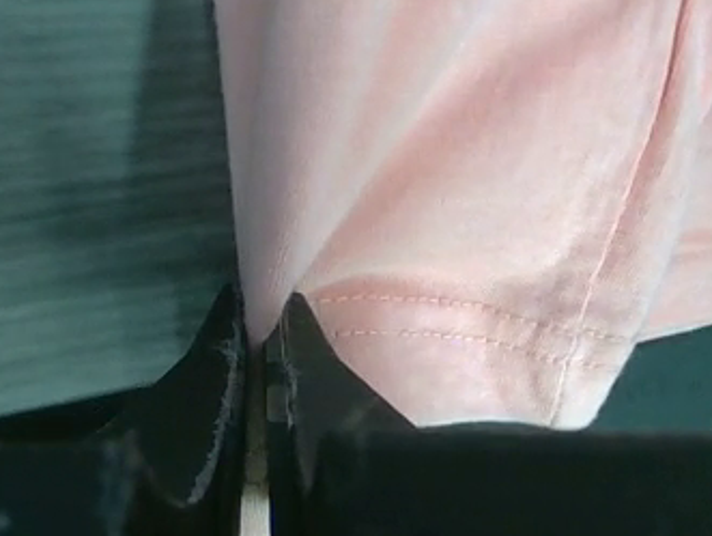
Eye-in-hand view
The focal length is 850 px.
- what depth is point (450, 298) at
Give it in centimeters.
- 16.2 cm
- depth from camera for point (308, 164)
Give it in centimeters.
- 13.2 cm
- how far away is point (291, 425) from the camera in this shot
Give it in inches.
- 3.6 in
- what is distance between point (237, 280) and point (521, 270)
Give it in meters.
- 0.055 m
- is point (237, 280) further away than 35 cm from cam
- nope
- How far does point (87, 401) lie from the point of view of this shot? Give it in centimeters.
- 14.9 cm
